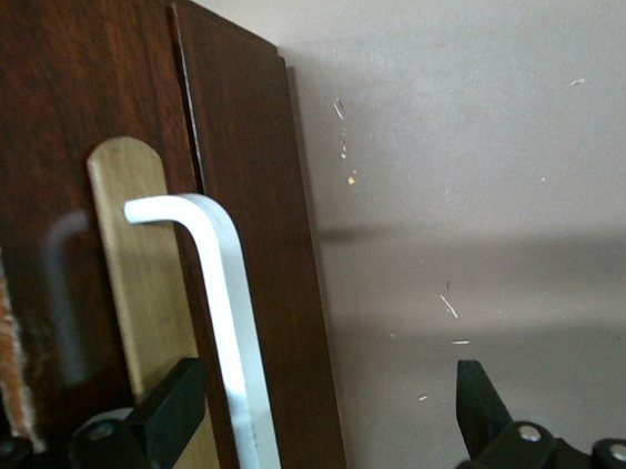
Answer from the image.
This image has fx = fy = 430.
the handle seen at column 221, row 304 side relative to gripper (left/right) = left
